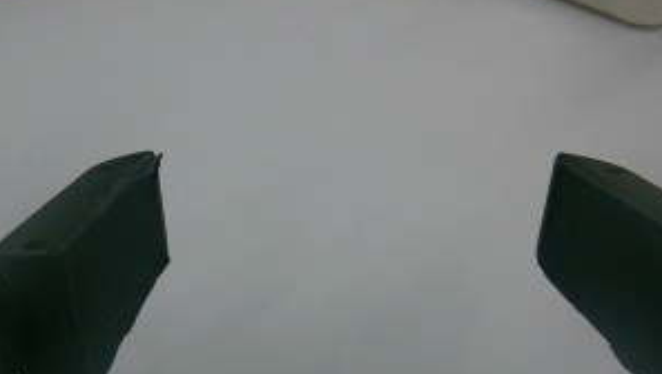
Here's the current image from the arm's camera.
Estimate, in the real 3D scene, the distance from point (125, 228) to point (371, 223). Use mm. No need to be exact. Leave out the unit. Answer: 142
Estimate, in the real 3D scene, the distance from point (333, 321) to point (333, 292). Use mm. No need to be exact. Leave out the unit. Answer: 13
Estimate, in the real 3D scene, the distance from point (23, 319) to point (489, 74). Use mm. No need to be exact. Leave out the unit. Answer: 294
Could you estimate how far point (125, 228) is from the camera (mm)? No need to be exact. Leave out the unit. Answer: 83
